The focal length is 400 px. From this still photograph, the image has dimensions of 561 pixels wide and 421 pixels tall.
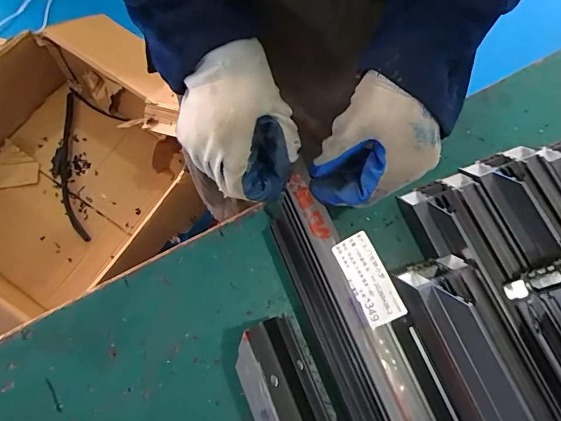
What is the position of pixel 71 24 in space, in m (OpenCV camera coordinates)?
(-0.637, -0.563, 1.201)

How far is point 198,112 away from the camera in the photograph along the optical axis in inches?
11.32

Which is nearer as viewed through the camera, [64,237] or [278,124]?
[278,124]

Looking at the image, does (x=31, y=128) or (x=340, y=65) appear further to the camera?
(x=31, y=128)

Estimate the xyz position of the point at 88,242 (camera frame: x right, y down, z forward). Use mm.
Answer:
(-559, 93, 1133)

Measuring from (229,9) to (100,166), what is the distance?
1083 millimetres

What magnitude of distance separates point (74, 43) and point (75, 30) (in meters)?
0.057

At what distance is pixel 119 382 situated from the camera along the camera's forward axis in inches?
13.65

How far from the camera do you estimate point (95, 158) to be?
4.051 ft

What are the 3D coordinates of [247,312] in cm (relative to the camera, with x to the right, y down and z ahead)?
(-3.2, 9.7, 37.9)

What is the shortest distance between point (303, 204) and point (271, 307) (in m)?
0.109

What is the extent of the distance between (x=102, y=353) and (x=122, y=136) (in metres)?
1.038

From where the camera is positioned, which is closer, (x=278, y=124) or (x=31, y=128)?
(x=278, y=124)

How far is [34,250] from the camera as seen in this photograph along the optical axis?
1.110m

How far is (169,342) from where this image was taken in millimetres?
365

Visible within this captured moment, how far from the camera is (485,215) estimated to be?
0.407m

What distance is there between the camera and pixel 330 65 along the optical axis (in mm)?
389

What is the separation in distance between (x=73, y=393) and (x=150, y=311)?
94mm

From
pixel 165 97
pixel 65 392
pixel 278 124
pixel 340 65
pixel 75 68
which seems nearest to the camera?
pixel 278 124

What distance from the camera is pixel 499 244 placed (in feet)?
1.313

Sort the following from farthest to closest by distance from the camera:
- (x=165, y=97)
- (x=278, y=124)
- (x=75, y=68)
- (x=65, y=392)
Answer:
(x=75, y=68) → (x=165, y=97) → (x=65, y=392) → (x=278, y=124)

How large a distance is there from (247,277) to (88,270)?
0.899 meters

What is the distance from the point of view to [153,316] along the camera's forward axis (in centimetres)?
37.1
